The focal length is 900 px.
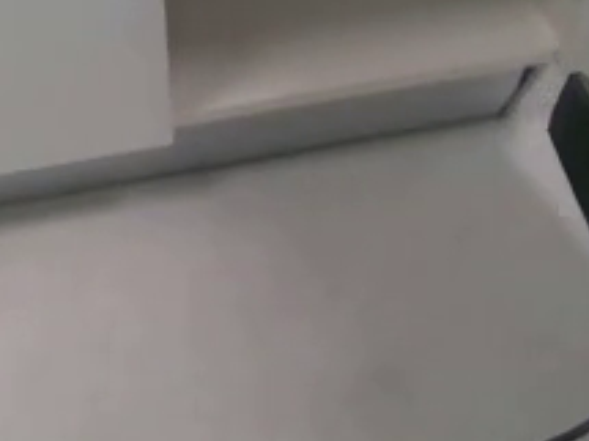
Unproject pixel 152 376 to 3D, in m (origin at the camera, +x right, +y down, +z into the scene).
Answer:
(-0.122, 0.130, 0.757)

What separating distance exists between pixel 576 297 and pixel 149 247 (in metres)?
0.382

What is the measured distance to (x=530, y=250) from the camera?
0.870 metres

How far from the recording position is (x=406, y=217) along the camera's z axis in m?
0.875

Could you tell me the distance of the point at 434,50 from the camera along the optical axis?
0.829 meters

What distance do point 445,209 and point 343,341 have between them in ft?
0.577

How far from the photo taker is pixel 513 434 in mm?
767

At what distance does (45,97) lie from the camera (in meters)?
0.678

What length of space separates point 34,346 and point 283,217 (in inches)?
10.19

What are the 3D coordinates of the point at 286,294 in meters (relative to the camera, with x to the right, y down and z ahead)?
(-0.011, 0.065, 0.815)

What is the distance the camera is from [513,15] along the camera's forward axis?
862mm

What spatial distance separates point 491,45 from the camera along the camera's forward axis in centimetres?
83.9

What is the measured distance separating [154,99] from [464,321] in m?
0.331

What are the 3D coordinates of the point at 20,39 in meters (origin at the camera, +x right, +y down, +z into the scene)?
(-0.199, -0.130, 0.624)

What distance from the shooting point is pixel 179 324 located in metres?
0.787

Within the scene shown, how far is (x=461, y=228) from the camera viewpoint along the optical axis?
0.876 meters

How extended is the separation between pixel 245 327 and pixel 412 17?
32.4 cm

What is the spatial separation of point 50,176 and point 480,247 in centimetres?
40.4
